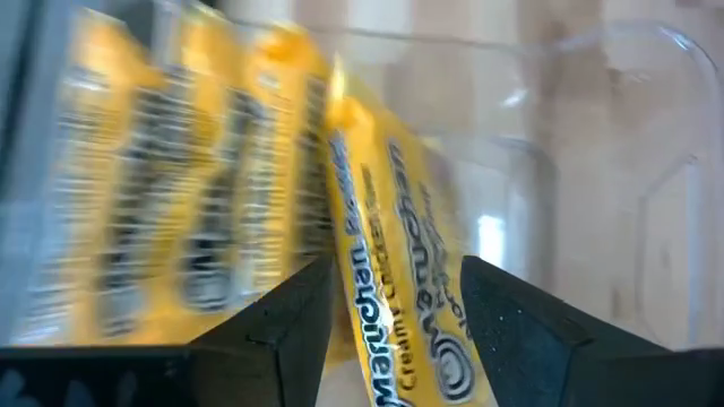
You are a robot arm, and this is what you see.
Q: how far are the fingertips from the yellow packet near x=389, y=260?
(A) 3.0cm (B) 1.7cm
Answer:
B
